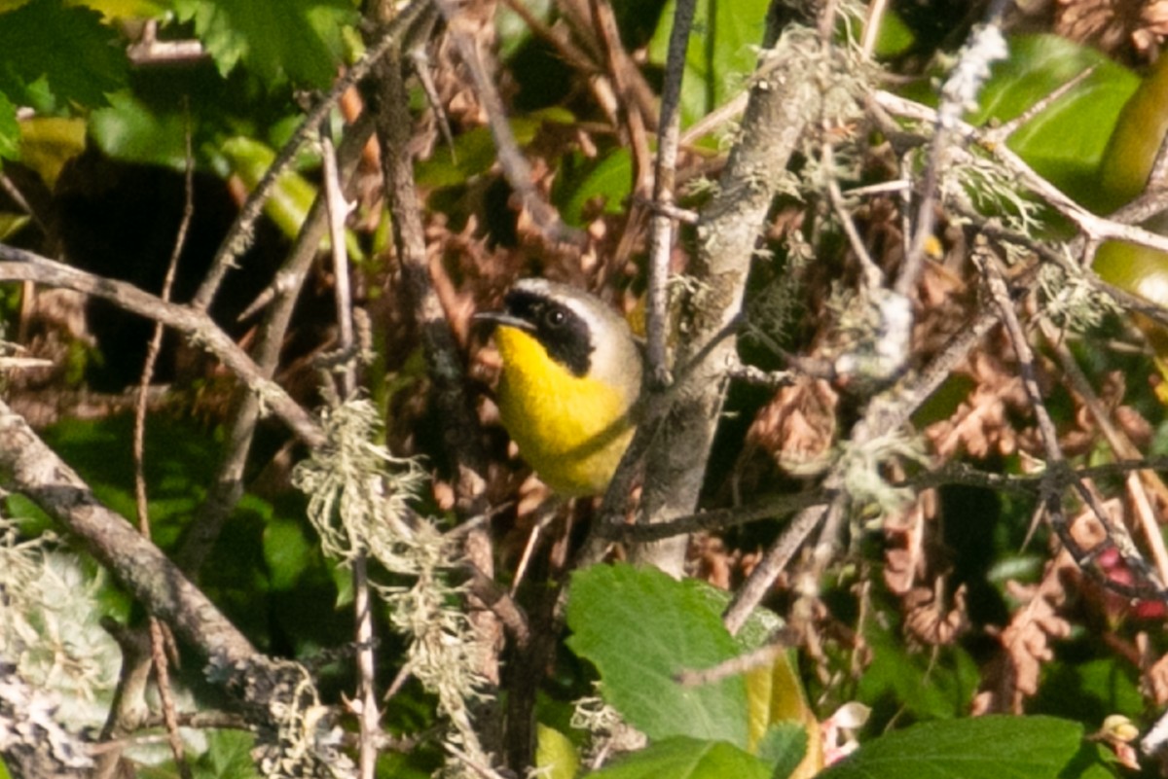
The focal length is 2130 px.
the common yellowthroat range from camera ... 67.0 cm
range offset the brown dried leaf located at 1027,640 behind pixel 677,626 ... 12.7 cm
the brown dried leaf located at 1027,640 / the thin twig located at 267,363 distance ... 21.4 cm
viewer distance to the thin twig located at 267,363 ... 54.0 cm
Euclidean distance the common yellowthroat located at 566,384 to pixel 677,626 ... 23.7 cm
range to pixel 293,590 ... 57.6 cm
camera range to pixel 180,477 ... 58.4 cm
